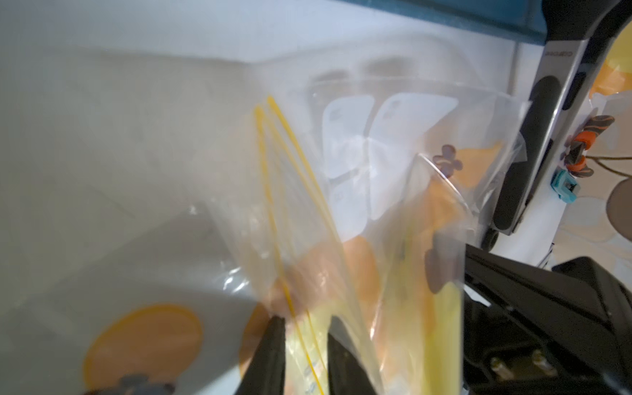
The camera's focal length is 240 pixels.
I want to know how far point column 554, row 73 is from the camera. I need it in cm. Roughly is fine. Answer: It's 15 centimeters away.
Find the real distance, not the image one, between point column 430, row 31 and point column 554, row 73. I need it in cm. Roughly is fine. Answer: Estimated: 11 centimeters.
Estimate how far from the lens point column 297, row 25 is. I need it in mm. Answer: Point column 297, row 25 sits about 63 millimeters away.
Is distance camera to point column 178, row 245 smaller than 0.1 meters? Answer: yes
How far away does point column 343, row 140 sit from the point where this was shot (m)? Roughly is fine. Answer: 0.09 meters.
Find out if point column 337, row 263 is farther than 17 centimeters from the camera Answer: no
